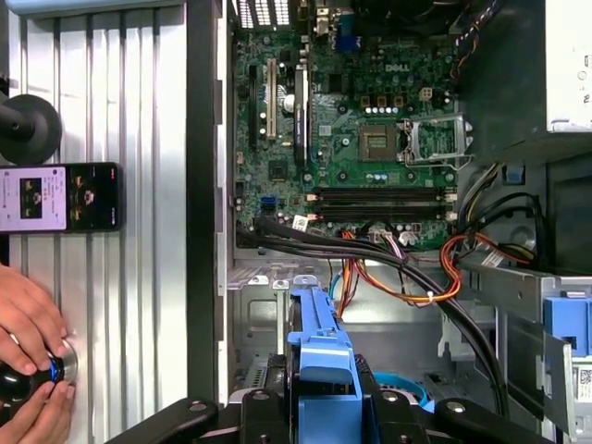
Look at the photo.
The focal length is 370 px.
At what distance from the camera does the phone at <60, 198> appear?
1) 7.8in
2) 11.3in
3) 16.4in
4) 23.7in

3

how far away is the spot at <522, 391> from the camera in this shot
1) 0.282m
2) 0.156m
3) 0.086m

1

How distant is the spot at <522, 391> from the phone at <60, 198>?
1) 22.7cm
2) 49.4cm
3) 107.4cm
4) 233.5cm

2

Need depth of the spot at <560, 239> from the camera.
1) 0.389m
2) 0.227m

1

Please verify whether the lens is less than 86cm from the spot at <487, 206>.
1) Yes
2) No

1

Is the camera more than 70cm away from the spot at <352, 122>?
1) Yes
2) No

2

